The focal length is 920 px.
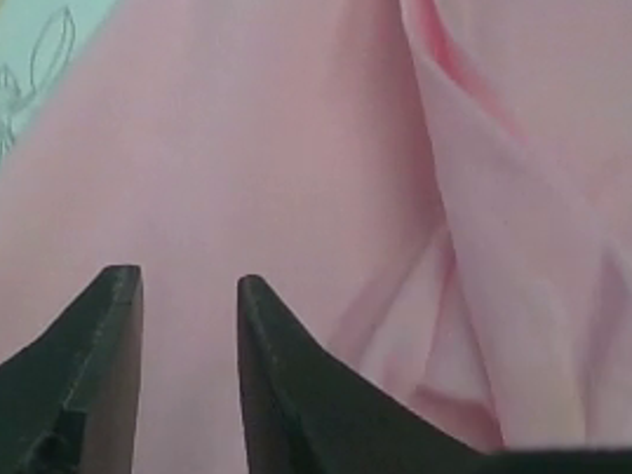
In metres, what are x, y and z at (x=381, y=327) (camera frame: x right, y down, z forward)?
(0.014, 0.020, 0.212)

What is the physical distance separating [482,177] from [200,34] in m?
0.07

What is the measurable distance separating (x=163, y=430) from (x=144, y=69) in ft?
0.27

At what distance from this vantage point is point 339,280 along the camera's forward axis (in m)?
0.21

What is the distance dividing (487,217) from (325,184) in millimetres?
37

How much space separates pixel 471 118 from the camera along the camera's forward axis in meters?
0.20

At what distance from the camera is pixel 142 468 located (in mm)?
204

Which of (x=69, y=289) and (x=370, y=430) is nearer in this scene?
(x=370, y=430)

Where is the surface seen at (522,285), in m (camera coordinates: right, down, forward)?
(0.043, 0.010, 0.201)

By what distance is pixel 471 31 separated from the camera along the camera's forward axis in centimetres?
21.9

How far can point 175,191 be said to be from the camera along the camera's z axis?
21.0cm

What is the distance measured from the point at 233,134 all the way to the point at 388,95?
0.04m

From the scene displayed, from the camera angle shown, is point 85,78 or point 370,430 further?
point 85,78

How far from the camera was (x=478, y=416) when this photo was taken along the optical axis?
205mm

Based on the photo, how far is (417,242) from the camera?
8.48 inches

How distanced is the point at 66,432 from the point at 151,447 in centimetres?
12.8

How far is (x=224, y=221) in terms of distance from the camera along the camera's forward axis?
0.21 m

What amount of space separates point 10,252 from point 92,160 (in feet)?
0.09

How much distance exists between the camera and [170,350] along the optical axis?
207mm

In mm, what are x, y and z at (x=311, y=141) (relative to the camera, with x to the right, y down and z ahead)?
(-1, -22, 214)
